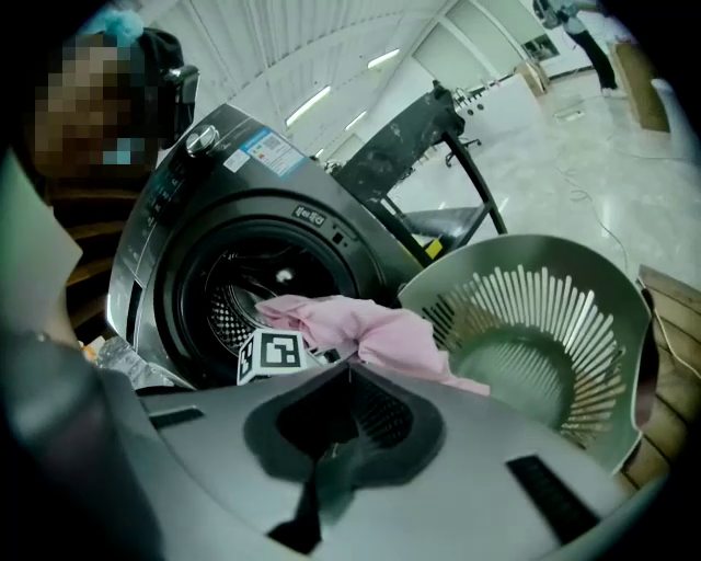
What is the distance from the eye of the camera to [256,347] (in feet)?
0.583

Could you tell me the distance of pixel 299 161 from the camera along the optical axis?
250mm

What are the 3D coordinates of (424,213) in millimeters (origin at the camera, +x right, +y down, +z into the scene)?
(461, -446, 975)

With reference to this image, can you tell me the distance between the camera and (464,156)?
47.8cm

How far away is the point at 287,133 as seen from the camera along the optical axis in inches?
101.31

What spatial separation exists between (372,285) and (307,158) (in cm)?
28.0

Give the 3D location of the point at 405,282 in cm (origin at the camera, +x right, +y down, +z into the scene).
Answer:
(12.0, 0.0, 36.6)

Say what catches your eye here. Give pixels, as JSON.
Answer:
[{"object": "laundry basket", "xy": [537, 330]}]

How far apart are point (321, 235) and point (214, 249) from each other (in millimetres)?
198

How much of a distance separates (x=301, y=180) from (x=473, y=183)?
2.366ft

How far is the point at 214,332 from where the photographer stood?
329mm

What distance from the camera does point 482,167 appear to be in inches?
53.15

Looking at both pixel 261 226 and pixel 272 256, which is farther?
pixel 272 256

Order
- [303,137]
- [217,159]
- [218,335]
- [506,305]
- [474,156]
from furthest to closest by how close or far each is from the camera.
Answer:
[303,137]
[474,156]
[218,335]
[506,305]
[217,159]

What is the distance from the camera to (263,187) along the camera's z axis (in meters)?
0.233

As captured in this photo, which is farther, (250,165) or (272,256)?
(272,256)

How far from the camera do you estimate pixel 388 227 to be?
1.623 ft

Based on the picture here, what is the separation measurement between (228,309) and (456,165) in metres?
3.052
